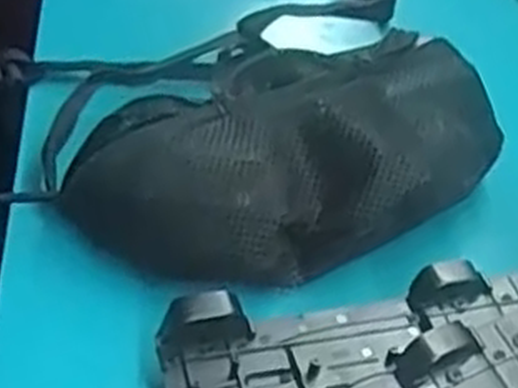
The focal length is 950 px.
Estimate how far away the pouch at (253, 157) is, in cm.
53.8
